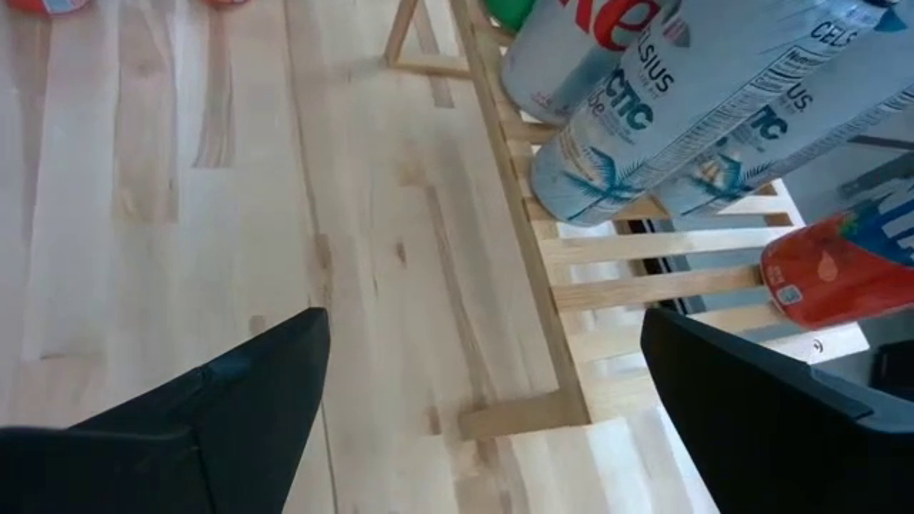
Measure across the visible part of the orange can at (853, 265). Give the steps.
Physical size ≈ 6.0 cm
Edges: (832, 217), (876, 315)
Size in the image = sqrt((876 - 832)^2 + (315 - 217)^2) = 107 px
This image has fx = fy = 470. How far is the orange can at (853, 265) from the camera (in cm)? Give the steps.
Distance from the camera = focal length * physical size / size in the image = 470 * 6.0 / 107 = 26.4 cm
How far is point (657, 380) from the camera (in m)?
0.10
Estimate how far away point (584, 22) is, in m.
0.22
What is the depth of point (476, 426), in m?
0.34
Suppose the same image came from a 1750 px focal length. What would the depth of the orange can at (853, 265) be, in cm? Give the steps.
Distance from the camera = focal length * physical size / size in the image = 1750 * 6.0 / 107 = 98.1 cm
